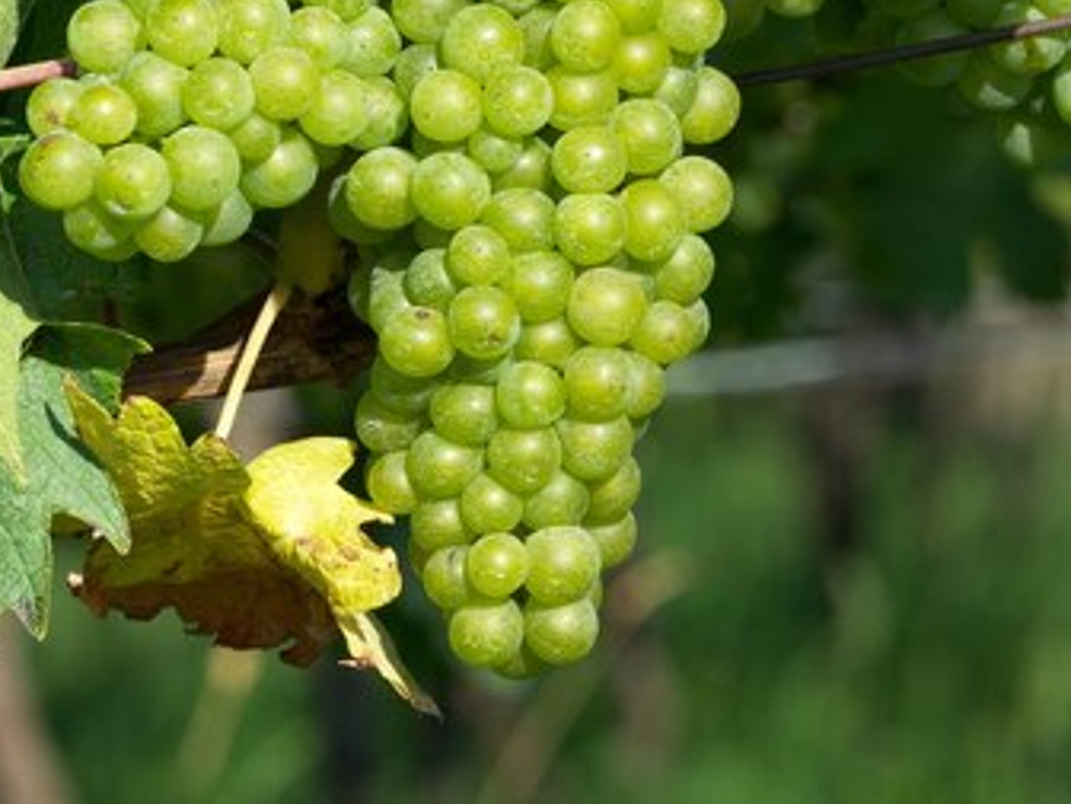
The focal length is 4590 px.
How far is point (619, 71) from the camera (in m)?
0.85
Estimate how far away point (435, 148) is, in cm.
85.4
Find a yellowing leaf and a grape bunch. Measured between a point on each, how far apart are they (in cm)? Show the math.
Yellowing leaf: pixel (240, 540), depth ≈ 87.6 cm
Grape bunch: pixel (441, 129), depth ≈ 84.3 cm
Offset in the image plane ≈ 8.7 cm
Depth offset = 87.6 - 84.3 = 3.3 cm
Straight-line distance = √(offset in the image plane² + depth offset²) = √(8.7² + 3.3²) = 9.3 cm
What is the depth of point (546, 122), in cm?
85.2
